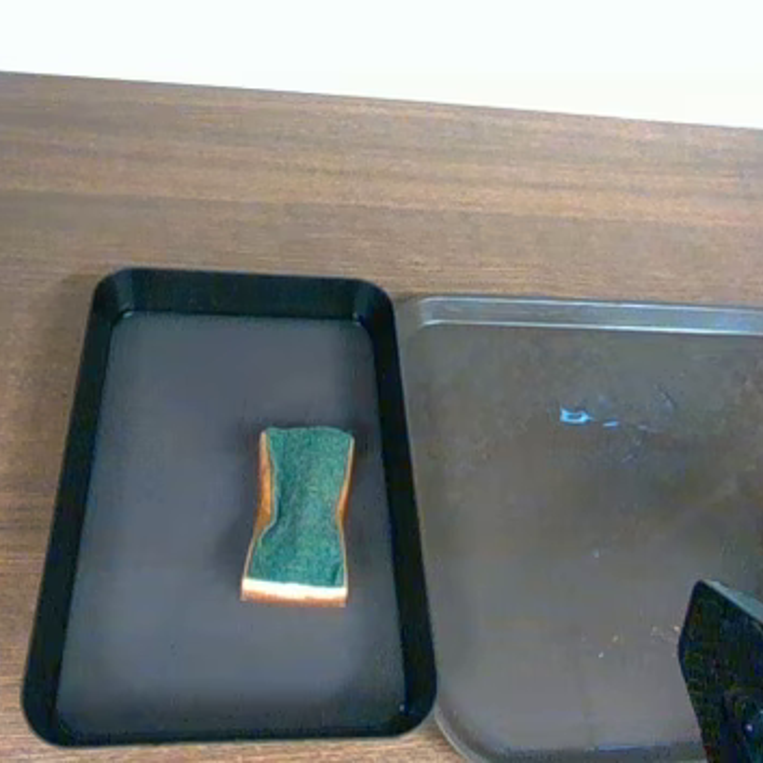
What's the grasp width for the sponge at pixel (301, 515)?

About 1.9 inches across.

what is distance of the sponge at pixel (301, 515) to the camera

Roughly 14.8 inches from the viewpoint.

